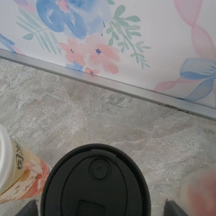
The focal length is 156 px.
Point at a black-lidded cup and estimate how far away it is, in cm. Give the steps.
Pixel: (96, 174)
Edges: (41, 201), (150, 201)
Apparent size = 150 - 41 = 109 px
True size ≈ 8.2 cm
Depth = focal length * true size / apparent size = 156 * 8.2 / 109 = 11.7 cm
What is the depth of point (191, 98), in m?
0.354
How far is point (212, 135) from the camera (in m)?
0.313
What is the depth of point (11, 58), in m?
0.420
